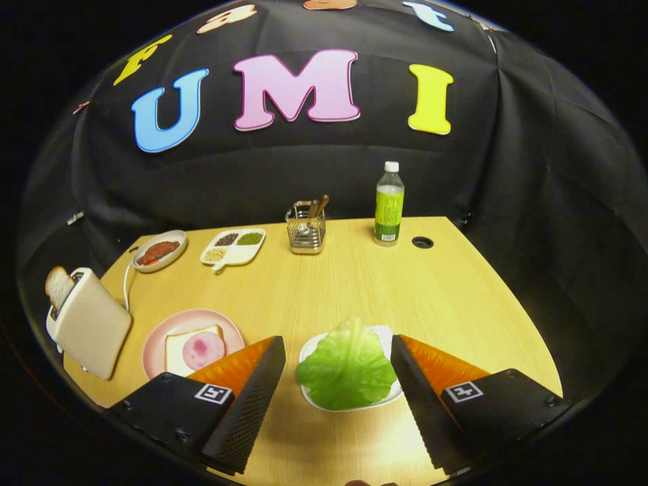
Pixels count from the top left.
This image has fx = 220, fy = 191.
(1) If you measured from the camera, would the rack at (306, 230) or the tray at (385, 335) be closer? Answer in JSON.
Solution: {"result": "tray"}
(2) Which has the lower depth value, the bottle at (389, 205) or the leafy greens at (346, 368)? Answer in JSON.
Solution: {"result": "leafy greens"}
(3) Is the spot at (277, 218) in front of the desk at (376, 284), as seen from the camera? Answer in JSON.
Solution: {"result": false}
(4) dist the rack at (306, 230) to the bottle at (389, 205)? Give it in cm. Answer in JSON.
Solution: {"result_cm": 19}
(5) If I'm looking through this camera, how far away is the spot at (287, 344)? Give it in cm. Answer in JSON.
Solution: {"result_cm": 29}
